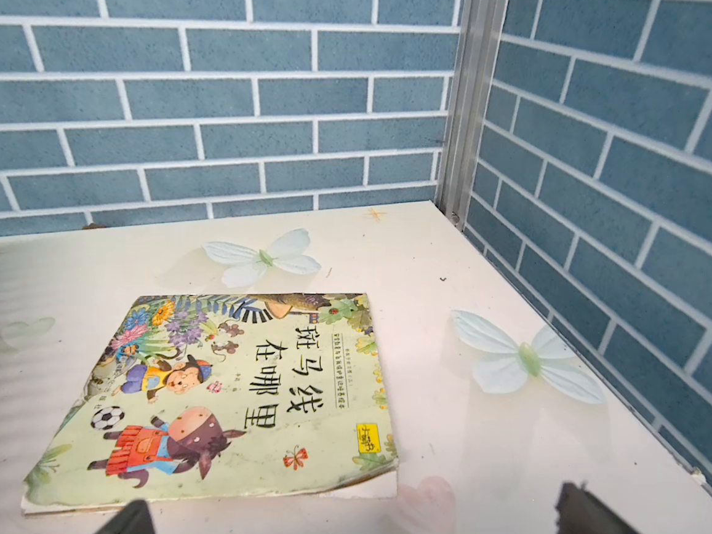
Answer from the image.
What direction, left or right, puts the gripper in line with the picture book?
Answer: Left
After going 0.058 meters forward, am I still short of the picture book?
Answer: Yes
